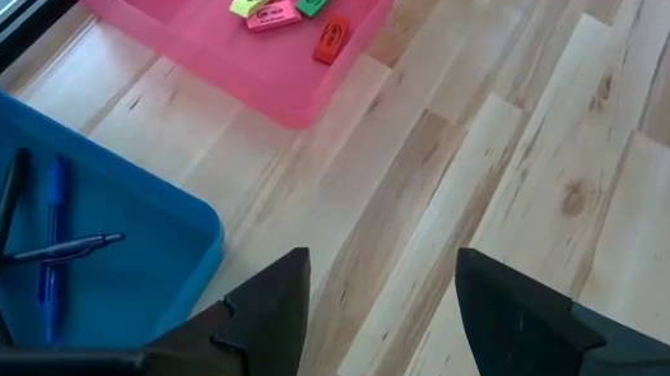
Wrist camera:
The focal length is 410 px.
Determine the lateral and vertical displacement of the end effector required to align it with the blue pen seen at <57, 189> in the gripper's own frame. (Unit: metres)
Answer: In the end effector's frame, pointing the fingers straight at the blue pen seen at <57, 189> calls for a shift of 0.235 metres to the left and 0.044 metres down.
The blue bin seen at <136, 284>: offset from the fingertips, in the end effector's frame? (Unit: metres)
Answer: The fingertips will meet the blue bin seen at <136, 284> after a gripper-frame move of 0.170 metres to the left, 0.108 metres down and 0.165 metres forward.
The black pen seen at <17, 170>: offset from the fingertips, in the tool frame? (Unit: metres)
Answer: Shift 0.267 metres to the left, 0.031 metres down and 0.202 metres forward.
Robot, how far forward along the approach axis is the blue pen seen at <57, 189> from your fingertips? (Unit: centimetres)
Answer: 19.6 centimetres or so.
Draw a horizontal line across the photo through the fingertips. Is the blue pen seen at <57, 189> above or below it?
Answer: In the photo, the blue pen seen at <57, 189> is above the fingertips.
